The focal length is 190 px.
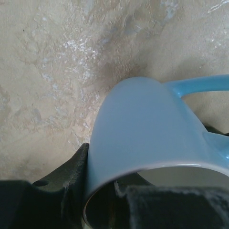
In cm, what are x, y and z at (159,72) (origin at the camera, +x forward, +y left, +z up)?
(18.1, -4.4, 4.1)

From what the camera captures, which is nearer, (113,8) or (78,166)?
(78,166)

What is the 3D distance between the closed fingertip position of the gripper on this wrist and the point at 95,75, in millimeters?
76

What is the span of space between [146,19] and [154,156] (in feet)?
0.407

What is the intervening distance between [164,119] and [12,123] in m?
0.199

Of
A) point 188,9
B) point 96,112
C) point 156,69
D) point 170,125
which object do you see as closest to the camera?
point 170,125

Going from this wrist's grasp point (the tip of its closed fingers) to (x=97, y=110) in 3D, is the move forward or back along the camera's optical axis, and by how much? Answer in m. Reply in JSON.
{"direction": "forward", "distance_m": 0.062}

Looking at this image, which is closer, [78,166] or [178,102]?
[78,166]

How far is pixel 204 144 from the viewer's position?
0.290 feet

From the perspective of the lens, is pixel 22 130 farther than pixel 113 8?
Yes

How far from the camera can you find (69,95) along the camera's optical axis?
0.654 ft

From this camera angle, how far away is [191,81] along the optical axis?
126 millimetres

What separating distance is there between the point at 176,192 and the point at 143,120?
6.5 centimetres

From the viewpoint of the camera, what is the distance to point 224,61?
0.568 feet

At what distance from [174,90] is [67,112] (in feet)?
0.415

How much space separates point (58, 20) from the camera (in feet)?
0.517

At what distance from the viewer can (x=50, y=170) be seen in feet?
0.900

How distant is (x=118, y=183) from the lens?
0.074 m

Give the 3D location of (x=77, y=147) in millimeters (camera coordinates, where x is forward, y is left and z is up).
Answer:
(245, 48, -44)

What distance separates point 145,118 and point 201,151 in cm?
3.1

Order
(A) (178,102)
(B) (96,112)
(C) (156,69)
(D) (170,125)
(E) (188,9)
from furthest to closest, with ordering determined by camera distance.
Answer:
(B) (96,112)
(C) (156,69)
(E) (188,9)
(A) (178,102)
(D) (170,125)

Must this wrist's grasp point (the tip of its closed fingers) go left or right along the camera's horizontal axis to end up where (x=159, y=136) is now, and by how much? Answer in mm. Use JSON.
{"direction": "right", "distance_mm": 33}

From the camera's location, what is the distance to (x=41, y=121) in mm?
222

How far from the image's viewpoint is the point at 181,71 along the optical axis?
0.180 m

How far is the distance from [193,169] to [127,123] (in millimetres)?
60

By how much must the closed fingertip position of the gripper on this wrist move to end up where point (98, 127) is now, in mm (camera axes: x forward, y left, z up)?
(-37, -3, 18)

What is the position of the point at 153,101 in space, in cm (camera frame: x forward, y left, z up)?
(11.1, -2.3, 0.8)
